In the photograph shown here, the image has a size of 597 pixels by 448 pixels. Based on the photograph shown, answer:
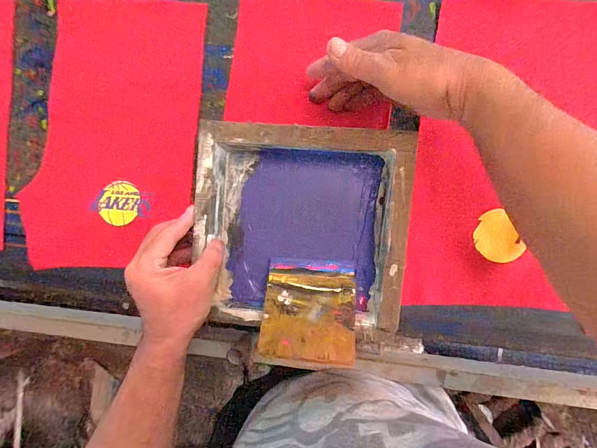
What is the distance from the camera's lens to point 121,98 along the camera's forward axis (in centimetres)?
45.7

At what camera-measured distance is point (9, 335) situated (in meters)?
1.510

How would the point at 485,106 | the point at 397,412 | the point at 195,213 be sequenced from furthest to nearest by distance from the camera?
the point at 195,213 → the point at 397,412 → the point at 485,106

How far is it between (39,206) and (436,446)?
550 millimetres

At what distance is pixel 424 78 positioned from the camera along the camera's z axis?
0.279 meters

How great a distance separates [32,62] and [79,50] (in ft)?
0.230

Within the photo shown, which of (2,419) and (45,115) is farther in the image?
(2,419)

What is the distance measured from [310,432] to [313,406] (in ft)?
0.112

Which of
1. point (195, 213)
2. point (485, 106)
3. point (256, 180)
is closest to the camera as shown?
point (485, 106)

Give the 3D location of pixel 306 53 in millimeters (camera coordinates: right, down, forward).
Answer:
(10, -213, 409)

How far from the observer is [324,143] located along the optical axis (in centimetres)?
35.8

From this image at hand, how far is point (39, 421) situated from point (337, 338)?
174.4 cm

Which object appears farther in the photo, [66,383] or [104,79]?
[66,383]

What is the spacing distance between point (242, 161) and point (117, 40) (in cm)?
23.5

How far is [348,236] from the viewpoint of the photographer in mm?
407

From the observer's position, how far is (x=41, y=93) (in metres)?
0.444

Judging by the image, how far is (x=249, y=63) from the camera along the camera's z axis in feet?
1.341

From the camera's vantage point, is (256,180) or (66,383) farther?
(66,383)

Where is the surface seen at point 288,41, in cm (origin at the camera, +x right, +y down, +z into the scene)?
(-1.3, -22.8, 41.0)

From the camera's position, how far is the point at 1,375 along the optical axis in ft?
4.910

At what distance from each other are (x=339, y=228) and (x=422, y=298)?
5.37 inches

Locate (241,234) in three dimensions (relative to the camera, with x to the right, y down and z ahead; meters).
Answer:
(-0.073, 0.014, 0.422)

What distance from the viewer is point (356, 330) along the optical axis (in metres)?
0.369
